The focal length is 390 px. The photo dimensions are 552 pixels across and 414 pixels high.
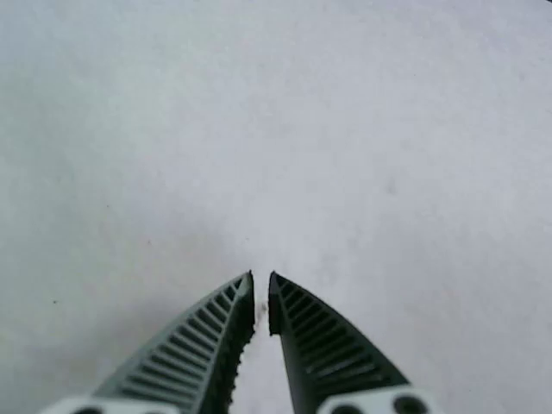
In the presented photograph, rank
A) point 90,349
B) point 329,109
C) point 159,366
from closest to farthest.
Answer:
point 159,366 → point 90,349 → point 329,109

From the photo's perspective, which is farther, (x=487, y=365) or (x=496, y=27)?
(x=496, y=27)

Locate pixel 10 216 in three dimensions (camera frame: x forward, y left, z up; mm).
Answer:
(159, 108, -4)

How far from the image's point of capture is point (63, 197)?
166 millimetres

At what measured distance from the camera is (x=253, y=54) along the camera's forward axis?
0.21m

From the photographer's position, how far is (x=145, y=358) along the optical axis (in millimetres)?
86

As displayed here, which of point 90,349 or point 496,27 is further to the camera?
point 496,27

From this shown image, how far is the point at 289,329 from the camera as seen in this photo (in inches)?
3.93

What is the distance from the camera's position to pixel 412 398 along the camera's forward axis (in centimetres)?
7.2

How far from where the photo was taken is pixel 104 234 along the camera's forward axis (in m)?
0.16

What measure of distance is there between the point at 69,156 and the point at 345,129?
0.13 meters

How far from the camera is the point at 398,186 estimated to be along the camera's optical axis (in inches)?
7.81

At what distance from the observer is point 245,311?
4.59 inches

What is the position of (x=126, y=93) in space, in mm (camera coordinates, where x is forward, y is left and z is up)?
(189, 72, 55)

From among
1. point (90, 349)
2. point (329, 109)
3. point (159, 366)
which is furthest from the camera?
point (329, 109)

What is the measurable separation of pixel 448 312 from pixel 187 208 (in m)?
0.13

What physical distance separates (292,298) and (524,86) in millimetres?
221

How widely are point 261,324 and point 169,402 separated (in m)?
0.09

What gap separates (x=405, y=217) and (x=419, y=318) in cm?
4.8

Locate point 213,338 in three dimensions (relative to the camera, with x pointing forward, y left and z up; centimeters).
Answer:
(9.7, 1.6, -3.2)

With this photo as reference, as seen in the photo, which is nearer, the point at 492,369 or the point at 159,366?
the point at 159,366

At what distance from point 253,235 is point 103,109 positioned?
0.09 meters

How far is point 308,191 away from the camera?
0.617 feet
